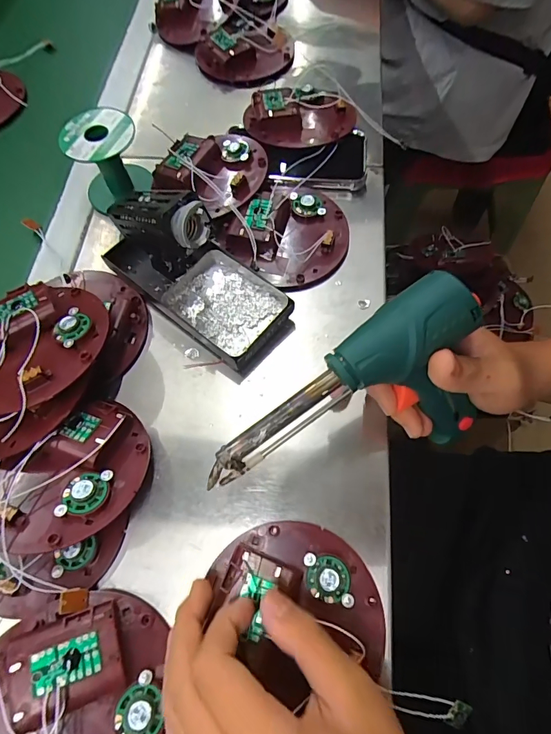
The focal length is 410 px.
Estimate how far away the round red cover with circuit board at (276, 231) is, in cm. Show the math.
Edges: (214, 238), (349, 238)
Actual span ≈ 12.9 cm
Span in pixels = 349 − 214 = 135 px
Depth = focal length × actual span / span in pixels = 410 × 12.9 / 135 = 39.2 cm
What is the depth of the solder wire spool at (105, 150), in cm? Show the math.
Edges: (83, 112), (129, 196)
Actual span ≈ 9.5 cm
Span in pixels = √((129 − 83)² + (196 − 112)²) = 96 px
Depth = focal length × actual span / span in pixels = 410 × 9.5 / 96 = 40.6 cm
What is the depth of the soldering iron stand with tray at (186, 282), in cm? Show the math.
Edges: (116, 203), (272, 338)
Actual span ≈ 16.2 cm
Span in pixels = √((272 − 116)² + (338 − 203)²) = 206 px
Depth = focal length × actual span / span in pixels = 410 × 16.2 / 206 = 32.2 cm
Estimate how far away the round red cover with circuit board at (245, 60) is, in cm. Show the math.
Edges: (194, 57), (294, 55)
Actual span ≈ 12.2 cm
Span in pixels = √((294 − 194)² + (57 − 55)²) = 100 px
Depth = focal length × actual span / span in pixels = 410 × 12.2 / 100 = 50.0 cm
